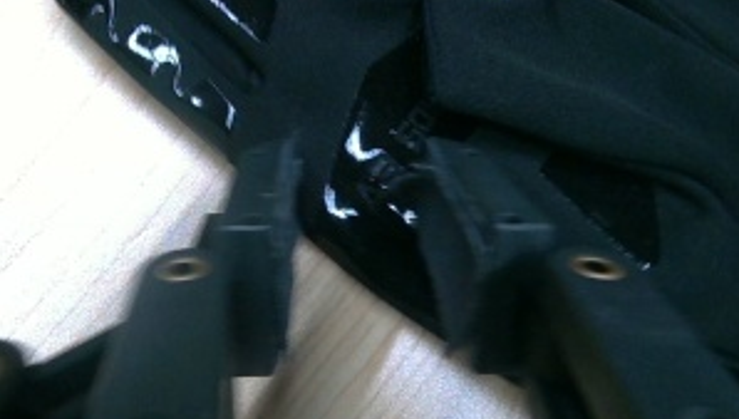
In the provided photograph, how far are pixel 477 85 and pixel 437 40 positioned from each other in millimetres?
13

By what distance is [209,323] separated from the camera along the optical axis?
2.35 inches

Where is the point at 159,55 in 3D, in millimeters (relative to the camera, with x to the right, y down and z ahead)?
(-43, -31, 105)

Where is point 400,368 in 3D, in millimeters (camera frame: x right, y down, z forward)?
(6, 31, 107)

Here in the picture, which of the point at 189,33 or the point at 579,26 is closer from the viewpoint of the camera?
the point at 189,33

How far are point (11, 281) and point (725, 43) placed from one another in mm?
165

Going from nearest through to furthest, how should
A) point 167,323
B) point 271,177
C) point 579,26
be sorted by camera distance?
point 167,323, point 271,177, point 579,26

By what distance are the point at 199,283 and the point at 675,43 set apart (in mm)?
119

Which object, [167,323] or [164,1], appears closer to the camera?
[167,323]

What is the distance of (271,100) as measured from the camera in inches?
4.11

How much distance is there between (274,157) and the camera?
93 millimetres

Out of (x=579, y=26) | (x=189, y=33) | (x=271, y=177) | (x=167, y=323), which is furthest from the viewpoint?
(x=579, y=26)

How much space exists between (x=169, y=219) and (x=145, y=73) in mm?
32

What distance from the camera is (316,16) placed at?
0.367 feet

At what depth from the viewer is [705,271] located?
0.11m

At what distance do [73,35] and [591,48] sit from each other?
0.385ft

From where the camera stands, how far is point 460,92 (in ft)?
0.35

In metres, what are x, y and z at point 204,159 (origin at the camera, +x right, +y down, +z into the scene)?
(-0.034, -0.010, 0.109)

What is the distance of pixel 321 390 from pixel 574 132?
70 millimetres

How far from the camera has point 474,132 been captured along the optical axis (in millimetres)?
110

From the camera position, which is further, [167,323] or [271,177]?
[271,177]

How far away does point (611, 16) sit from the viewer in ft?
0.42

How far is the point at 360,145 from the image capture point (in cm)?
10.4
